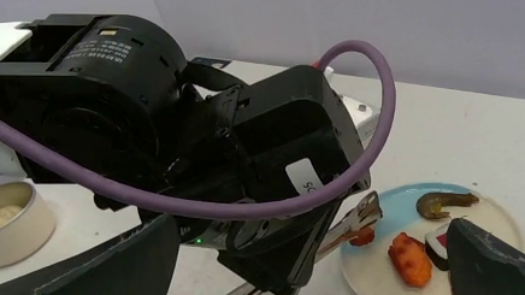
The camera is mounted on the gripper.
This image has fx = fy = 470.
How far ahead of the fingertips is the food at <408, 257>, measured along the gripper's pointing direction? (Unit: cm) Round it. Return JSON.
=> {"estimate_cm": 17}
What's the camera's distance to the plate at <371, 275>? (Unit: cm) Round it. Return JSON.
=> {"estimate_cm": 53}
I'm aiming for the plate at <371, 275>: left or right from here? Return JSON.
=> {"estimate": "right"}
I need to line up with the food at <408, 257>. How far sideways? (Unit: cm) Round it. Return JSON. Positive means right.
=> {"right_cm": 9}
